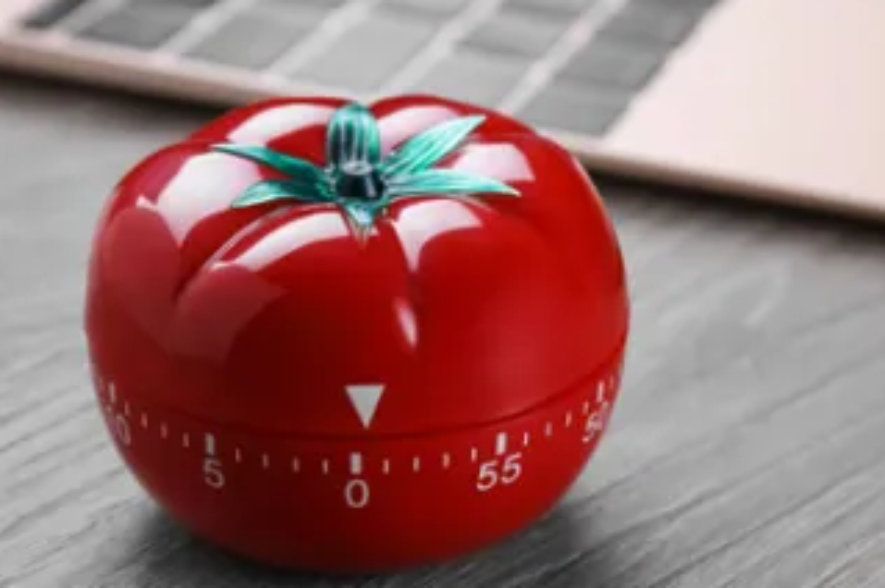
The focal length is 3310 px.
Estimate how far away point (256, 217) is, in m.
0.46
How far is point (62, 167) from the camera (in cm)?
56.9
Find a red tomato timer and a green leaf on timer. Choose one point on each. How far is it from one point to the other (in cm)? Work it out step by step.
Red tomato timer: at (359, 331), depth ≈ 45.5 cm
Green leaf on timer: at (367, 170), depth ≈ 46.7 cm
Offset in the image plane ≈ 2.2 cm
Depth offset = 46.7 - 45.5 = 1.2 cm
Distance = sqrt(offset in the image plane^2 + depth offset^2) = sqrt(2.2^2 + 1.2^2) = 2.5 cm
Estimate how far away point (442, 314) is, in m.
0.46
